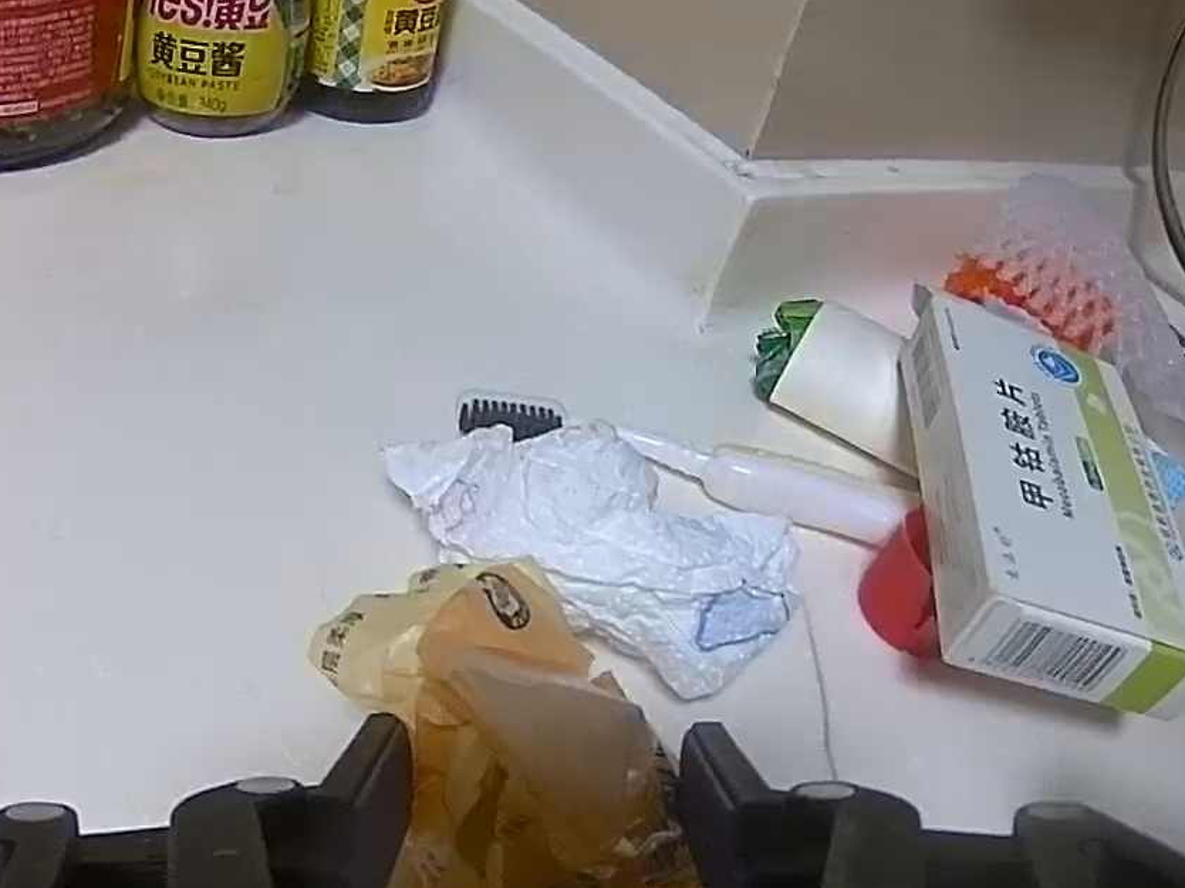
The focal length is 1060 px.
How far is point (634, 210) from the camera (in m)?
0.371
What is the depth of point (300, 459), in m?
0.270
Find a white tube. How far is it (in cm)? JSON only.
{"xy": [803, 488], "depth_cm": 29.4}
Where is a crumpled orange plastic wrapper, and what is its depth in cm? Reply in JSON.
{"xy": [536, 767], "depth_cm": 14.1}
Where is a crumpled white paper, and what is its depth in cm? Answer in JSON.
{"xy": [607, 540], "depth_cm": 22.1}
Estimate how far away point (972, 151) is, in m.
0.409
